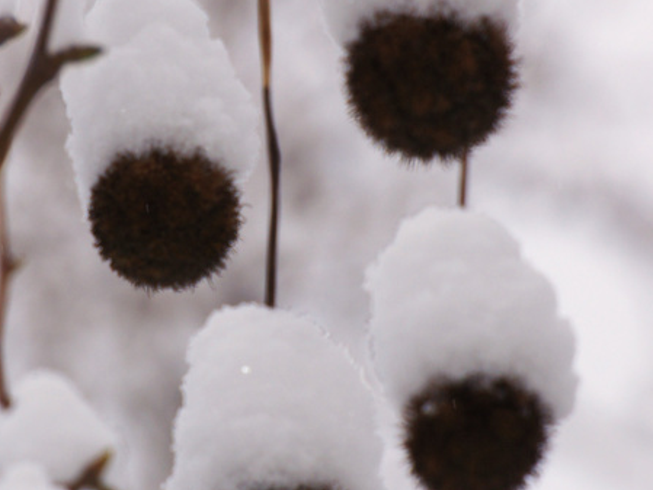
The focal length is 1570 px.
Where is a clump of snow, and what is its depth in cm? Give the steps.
Position in the image: (269, 422)
Endpoints: (176, 434), (374, 406)
Size in the image = sqrt((374 - 176)^2 + (434 - 406)^2) = 200 px
True size ≈ 3.4 cm
Distance = focal length * true size / size in the image = 1570 * 3.4 / 200 = 26.7 cm
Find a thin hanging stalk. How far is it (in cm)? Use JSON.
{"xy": [269, 125], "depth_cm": 28.3}
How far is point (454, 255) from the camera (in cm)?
28.4
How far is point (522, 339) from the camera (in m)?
0.28
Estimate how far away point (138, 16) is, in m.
0.27
